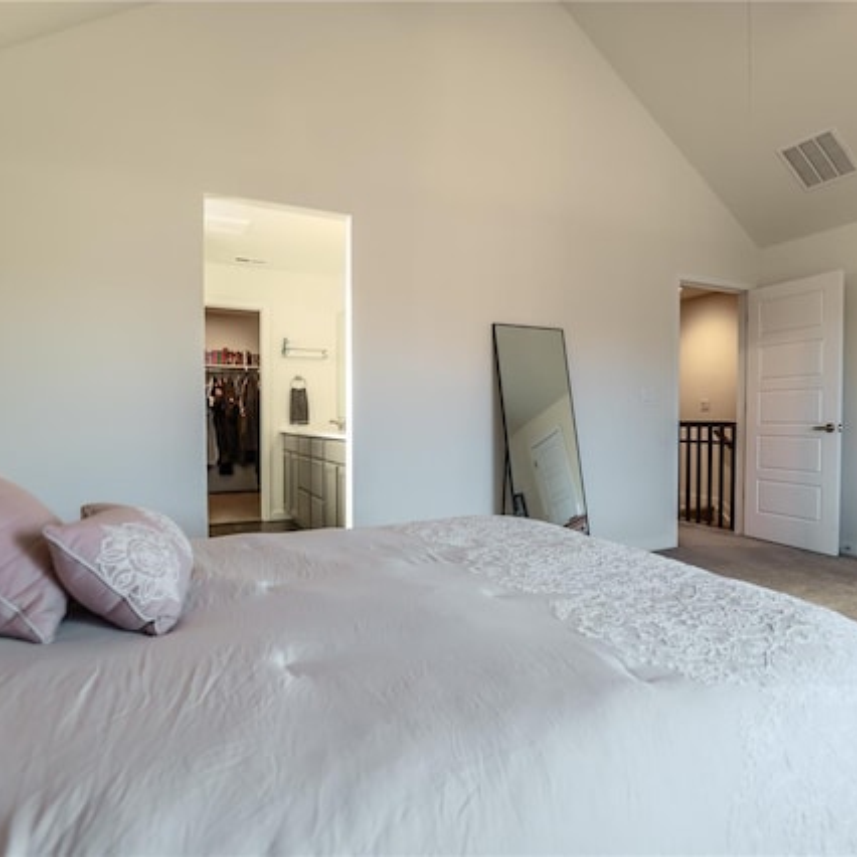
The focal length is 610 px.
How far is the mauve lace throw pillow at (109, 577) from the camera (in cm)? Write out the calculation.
Edge pixels: (51, 563), (193, 563)
Physical size ≈ 23.1 cm
Apparent size = 193 - 51 = 142 px
Distance from the camera = focal length · physical size / apparent size = 610 · 23.1 / 142 = 99.2 cm
